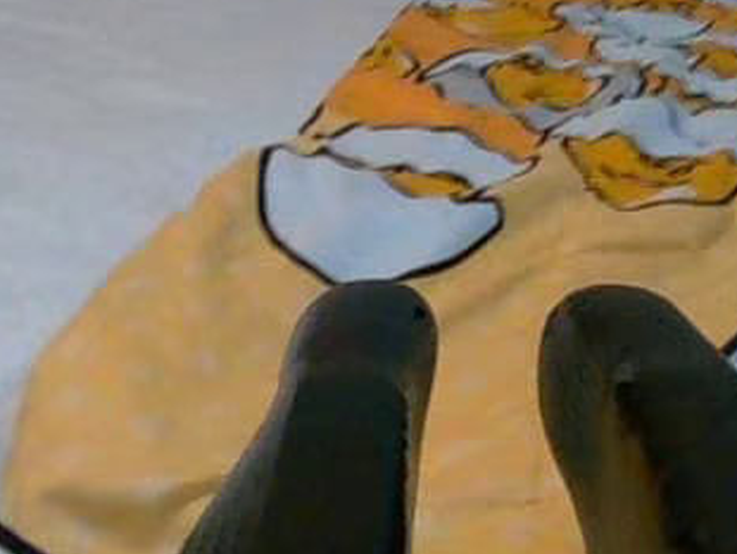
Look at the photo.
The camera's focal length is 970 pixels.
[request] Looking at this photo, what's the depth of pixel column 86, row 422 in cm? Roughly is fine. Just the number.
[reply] 34
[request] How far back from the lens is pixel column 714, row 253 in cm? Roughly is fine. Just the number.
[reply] 51
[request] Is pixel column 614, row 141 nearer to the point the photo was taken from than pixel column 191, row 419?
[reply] no
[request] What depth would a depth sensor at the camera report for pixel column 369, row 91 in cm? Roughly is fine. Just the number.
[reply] 70
